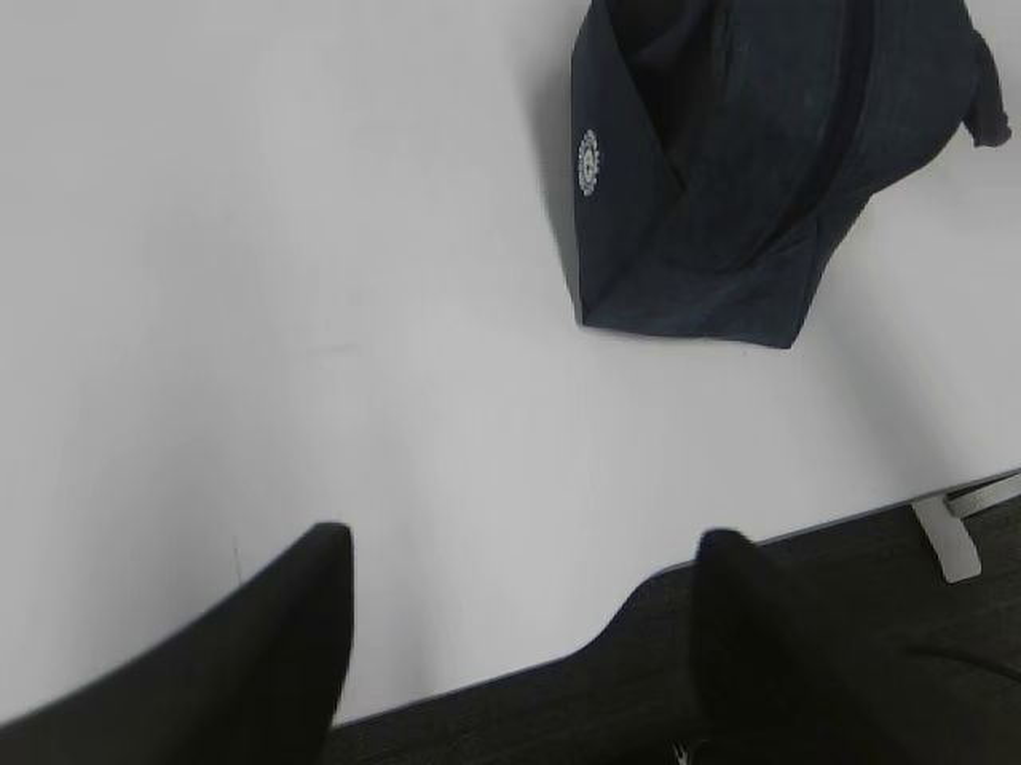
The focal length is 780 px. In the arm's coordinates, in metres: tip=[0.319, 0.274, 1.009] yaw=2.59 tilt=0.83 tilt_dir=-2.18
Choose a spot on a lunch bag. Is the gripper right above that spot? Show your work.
Lunch bag: pixel (766, 177)
Spot straight below the gripper: (474, 689)
Gap right in the image ≈ 0.108 m
Gap up in the image ≈ 0.186 m
Image right, in the arm's axes = (cos(yaw), sin(yaw)) = (cos(2.59), sin(2.59)) = (-0.852, 0.524)
Image up, in the arm's axes = (-sin(yaw), cos(yaw)) = (-0.524, -0.852)
Move = gap right · image right + gap up · image up = 0.108 · (-0.852, 0.524) + 0.186 · (-0.524, -0.852) = (-0.189, -0.102) m
New position = tip + move = (0.319, 0.274) + (-0.189, -0.102) = (0.130, 0.172) m
Distance to move = √((-0.189)² + (-0.102)²) = 0.215 m
Lined up (within 0.02 m)? 0.215 ≥ 0.02, so no
